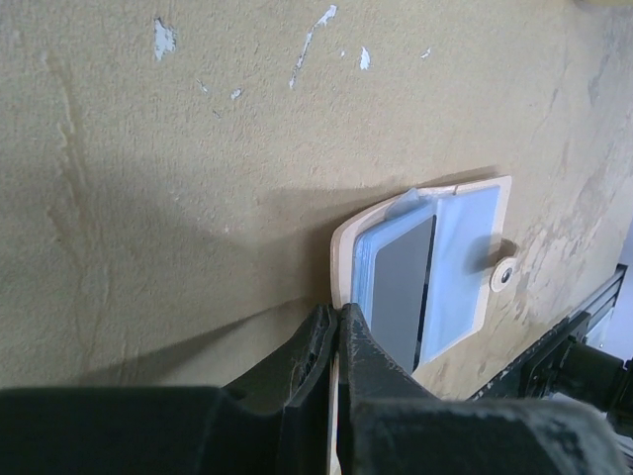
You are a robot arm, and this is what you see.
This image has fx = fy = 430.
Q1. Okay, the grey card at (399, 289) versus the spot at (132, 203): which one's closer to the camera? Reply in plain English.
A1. Of the grey card at (399, 289) and the spot at (132, 203), the shallower in depth is the spot at (132, 203).

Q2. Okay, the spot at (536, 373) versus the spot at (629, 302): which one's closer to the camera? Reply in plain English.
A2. Of the spot at (536, 373) and the spot at (629, 302), the shallower in depth is the spot at (536, 373).

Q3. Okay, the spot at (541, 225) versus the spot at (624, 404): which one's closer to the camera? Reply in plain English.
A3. Of the spot at (541, 225) and the spot at (624, 404), the shallower in depth is the spot at (541, 225).

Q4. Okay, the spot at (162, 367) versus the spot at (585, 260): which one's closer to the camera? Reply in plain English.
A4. Of the spot at (162, 367) and the spot at (585, 260), the shallower in depth is the spot at (162, 367).

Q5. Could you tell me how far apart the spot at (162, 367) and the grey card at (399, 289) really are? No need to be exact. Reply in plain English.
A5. The 3D distance between the spot at (162, 367) and the grey card at (399, 289) comes to 4 inches.

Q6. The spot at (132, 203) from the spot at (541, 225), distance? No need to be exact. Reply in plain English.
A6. Straight-line distance, the spot at (132, 203) to the spot at (541, 225): 12 inches.

